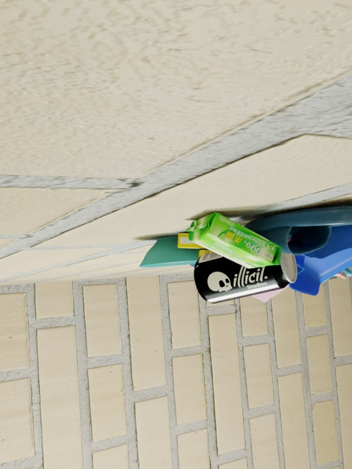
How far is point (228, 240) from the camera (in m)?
0.771
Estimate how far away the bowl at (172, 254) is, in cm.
103.3
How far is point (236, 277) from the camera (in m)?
0.887
